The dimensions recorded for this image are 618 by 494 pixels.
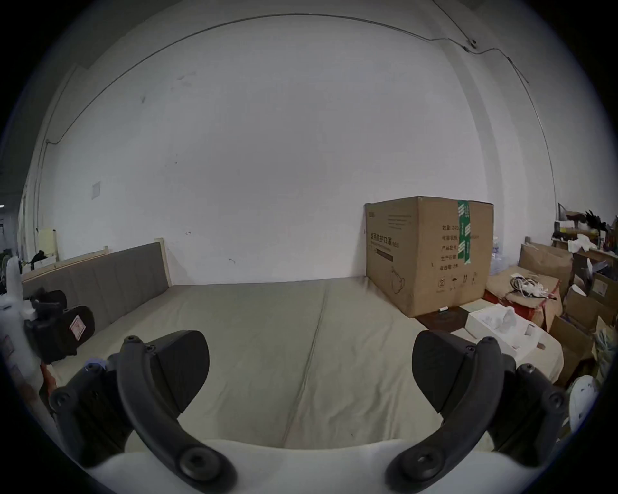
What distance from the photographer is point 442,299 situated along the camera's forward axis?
25.82 inches

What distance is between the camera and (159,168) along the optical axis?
1.04 m

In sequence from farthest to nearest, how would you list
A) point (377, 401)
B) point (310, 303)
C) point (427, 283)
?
point (310, 303) > point (427, 283) > point (377, 401)

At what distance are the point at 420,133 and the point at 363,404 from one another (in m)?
1.67

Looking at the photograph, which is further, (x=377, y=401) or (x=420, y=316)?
(x=420, y=316)

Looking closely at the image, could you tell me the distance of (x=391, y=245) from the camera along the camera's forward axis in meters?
0.85

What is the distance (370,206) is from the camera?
108.6 cm

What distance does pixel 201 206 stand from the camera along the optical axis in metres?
1.12

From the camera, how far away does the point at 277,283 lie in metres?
1.20

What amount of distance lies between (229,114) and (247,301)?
1283mm

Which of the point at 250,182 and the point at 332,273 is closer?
the point at 250,182

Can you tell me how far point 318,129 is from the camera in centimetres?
107.8

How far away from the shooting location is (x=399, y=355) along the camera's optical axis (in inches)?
18.12

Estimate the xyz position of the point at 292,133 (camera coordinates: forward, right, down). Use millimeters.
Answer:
(1077, -109, -764)

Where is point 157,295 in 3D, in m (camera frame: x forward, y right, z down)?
(0.983, -1.083, 0.342)

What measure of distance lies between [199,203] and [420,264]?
1357 mm

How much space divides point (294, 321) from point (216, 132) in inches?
52.19

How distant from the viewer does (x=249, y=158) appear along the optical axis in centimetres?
109.1

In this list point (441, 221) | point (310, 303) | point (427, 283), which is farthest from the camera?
point (310, 303)

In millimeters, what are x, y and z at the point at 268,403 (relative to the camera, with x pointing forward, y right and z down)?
(330, -97, 377)

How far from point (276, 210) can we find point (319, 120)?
699mm

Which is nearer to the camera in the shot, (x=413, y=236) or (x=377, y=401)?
(x=377, y=401)

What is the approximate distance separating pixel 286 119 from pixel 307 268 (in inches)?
41.33
